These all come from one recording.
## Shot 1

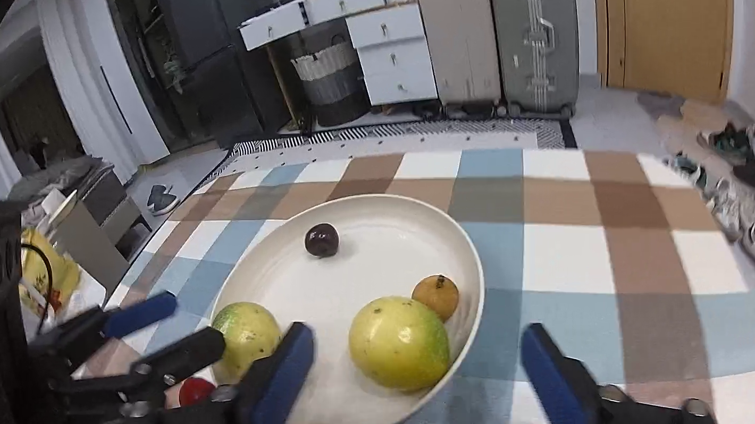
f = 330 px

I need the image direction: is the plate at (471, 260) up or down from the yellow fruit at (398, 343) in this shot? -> up
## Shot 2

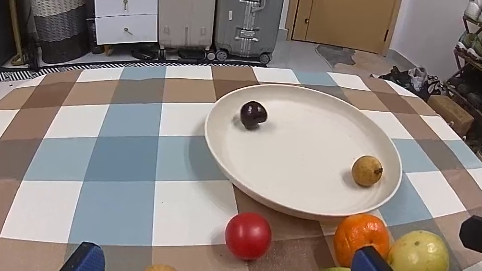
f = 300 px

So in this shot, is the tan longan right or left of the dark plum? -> right
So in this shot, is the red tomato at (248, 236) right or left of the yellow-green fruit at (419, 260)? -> left
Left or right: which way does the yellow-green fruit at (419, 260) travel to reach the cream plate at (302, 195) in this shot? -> left
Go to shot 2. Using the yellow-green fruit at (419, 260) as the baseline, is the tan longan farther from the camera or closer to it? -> farther
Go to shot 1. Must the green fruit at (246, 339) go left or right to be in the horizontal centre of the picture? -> right
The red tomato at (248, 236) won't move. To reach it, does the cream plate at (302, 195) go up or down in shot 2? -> down
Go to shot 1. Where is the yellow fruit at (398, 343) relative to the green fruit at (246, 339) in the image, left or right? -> right
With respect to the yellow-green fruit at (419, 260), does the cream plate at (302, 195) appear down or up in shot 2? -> up
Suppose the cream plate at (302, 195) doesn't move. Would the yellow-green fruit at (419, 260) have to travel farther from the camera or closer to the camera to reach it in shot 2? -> farther
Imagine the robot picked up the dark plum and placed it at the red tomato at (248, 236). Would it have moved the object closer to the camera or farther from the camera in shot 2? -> closer
